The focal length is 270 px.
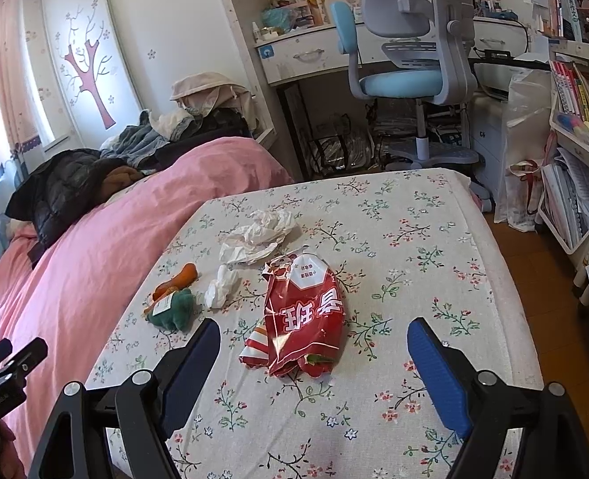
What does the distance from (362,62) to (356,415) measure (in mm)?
1150

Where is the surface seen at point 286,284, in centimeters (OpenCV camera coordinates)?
(-0.7, 4.3, 25.7)

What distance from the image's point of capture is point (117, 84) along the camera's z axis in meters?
1.041

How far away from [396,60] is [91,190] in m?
1.072

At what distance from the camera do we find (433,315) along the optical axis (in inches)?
8.45

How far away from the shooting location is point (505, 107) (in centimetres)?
56.8

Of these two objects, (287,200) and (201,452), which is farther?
(287,200)

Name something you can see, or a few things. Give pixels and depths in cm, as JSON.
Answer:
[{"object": "flowered tablecloth", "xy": [403, 271], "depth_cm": 26.7}, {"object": "orange carrot toy", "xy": [181, 278], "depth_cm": 34.9}, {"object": "smaller white tissue wad", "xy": [222, 289], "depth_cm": 30.5}, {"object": "green plush toy", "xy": [172, 311], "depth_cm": 28.6}, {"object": "crumpled red snack bag", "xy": [303, 316], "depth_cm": 24.6}, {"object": "pink bedcover", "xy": [92, 262], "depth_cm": 40.4}]

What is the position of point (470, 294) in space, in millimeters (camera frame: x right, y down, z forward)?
(164, 51, 213)

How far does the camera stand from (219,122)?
3.188ft

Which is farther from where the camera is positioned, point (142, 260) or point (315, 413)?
point (142, 260)

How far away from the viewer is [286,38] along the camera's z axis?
35.60 inches

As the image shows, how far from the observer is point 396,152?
1064 millimetres

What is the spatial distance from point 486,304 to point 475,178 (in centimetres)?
103.2

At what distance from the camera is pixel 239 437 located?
0.175 meters

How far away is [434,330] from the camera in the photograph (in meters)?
0.202

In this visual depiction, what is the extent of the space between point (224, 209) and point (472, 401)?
493 millimetres
